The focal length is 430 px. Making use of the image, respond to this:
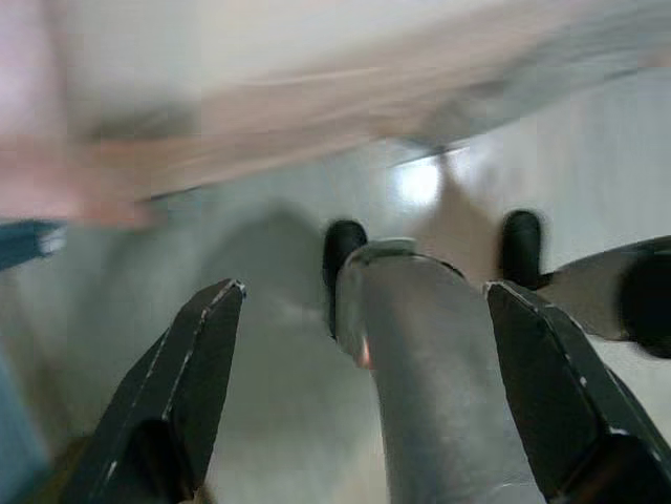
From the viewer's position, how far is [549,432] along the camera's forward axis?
7.9 cm

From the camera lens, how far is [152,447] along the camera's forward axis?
0.222 feet

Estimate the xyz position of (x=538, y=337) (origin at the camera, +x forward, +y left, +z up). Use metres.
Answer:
(0.084, -0.040, -0.017)

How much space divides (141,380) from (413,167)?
0.603 metres

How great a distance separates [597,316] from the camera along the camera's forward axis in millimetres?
379

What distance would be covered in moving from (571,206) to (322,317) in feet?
1.390

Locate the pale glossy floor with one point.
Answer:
(282, 421)

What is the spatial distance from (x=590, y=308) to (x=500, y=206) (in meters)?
0.289

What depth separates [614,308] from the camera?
359 millimetres

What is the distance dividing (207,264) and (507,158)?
478 millimetres

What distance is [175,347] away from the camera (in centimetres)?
7.6

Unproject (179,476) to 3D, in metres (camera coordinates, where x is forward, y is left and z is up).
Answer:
(0.073, 0.027, -0.039)

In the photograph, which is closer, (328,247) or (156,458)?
(156,458)

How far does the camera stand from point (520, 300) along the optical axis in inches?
3.65

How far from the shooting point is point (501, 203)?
64.8 centimetres

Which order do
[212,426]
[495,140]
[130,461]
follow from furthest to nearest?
[495,140] > [212,426] > [130,461]

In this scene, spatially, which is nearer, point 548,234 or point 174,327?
point 174,327

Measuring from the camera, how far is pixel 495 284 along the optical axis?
4.26 inches
